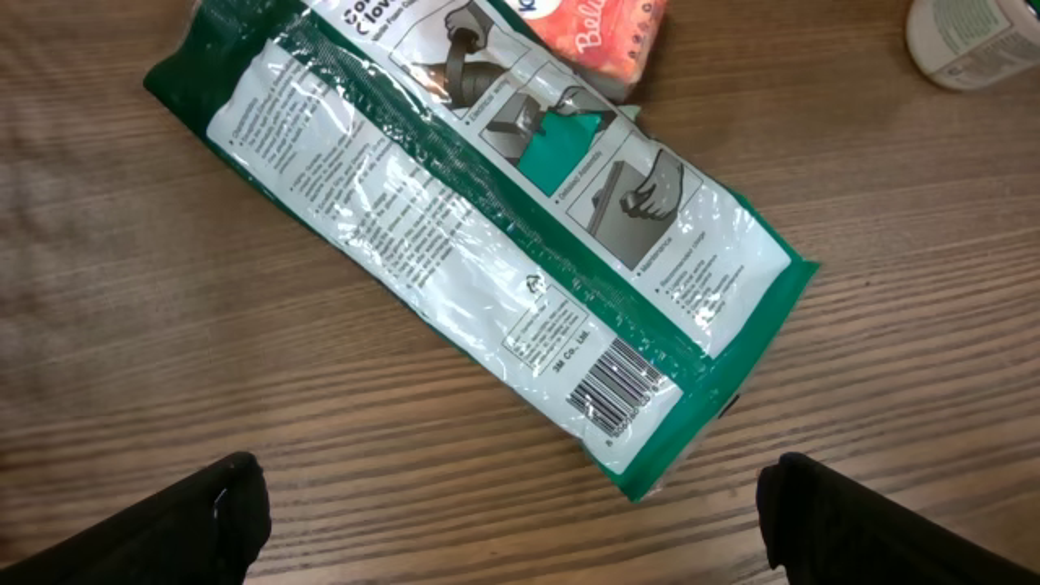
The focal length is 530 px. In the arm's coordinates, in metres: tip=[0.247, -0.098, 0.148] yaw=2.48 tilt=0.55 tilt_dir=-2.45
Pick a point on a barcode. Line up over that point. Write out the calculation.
Barcode: at (615, 389)
Going straight down, the gripper lands at: (474, 388)
Error right in the picture ≈ 0.060 m
Error up in the picture ≈ 0.003 m
Picture right, in the arm's axes = (cos(yaw), sin(yaw)) = (cos(2.48), sin(2.48)) = (-0.789, 0.614)
Picture up, in the arm's axes = (-sin(yaw), cos(yaw)) = (-0.614, -0.789)
Move = error right × picture right + error up × picture up = 0.060 × (-0.789, 0.614) + 0.003 × (-0.614, -0.789) = (-0.049, 0.034) m
Target = tip + move = (0.247, -0.098) + (-0.049, 0.034) = (0.198, -0.064) m
Length of the move = √((-0.049)² + 0.034²) = 0.060 m
Lined up to begin with (within 0.02 m)? 0.060 ≥ 0.02, so no
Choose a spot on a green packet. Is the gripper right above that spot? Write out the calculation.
Green packet: at (602, 273)
Going straight down, the gripper lands at: (474, 388)
Error right in the picture ≈ 0.051 m
Error up in the picture ≈ 0.052 m
Picture right, in the arm's axes = (cos(yaw), sin(yaw)) = (cos(2.48), sin(2.48)) = (-0.789, 0.614)
Picture up, in the arm's axes = (-sin(yaw), cos(yaw)) = (-0.614, -0.789)
Move = error right × picture right + error up × picture up = 0.051 × (-0.789, 0.614) + 0.052 × (-0.614, -0.789) = (-0.072, -0.010) m
Target = tip + move = (0.247, -0.098) + (-0.072, -0.010) = (0.175, -0.108) m
Length of the move = √((-0.072)² + (-0.010)²) = 0.073 m
Lined up (within 0.02 m)? 0.073 ≥ 0.02, so no
